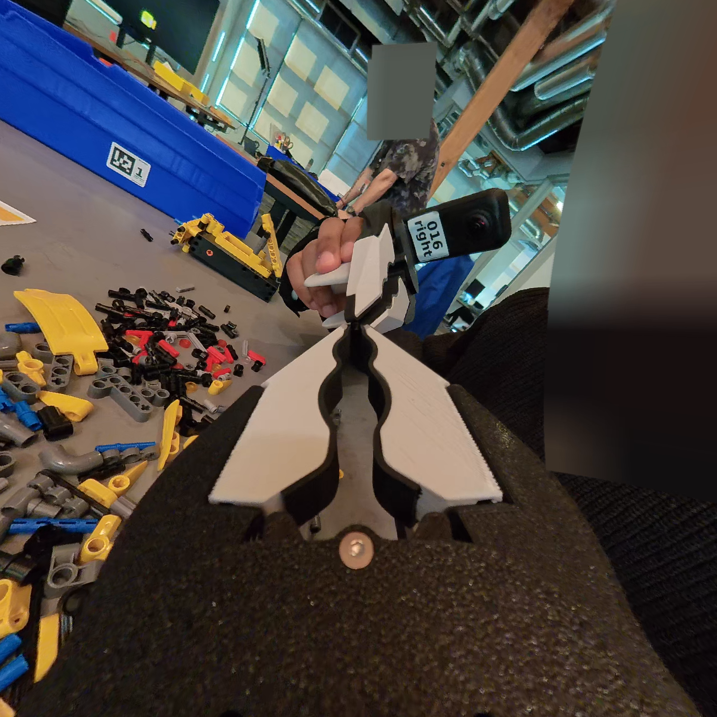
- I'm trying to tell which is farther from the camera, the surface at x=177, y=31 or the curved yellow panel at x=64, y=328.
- the surface at x=177, y=31
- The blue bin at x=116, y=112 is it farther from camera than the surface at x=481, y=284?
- no
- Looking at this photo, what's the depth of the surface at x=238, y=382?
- 24.0 cm
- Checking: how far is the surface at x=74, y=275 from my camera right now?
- 22.1 cm
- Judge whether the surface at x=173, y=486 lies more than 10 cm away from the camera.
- no
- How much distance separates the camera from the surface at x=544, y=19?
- 211.0 cm
